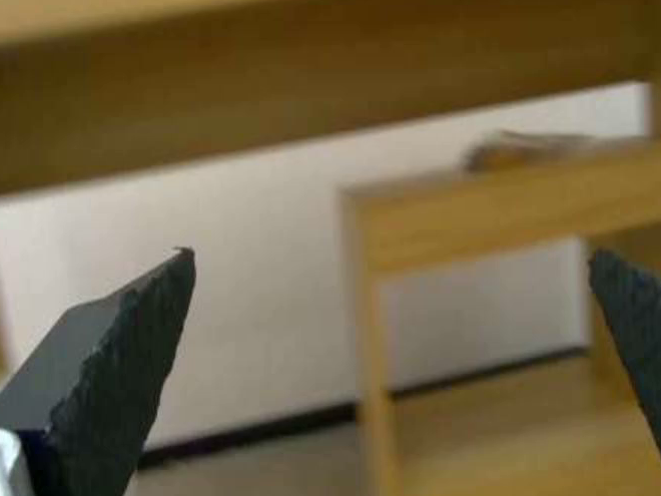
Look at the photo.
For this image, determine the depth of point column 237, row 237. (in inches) 47.7 in
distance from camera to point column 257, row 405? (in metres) 1.264 m
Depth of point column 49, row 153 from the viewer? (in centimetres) 88.7 cm
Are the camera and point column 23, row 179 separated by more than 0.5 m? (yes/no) yes
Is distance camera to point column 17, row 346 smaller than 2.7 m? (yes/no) yes
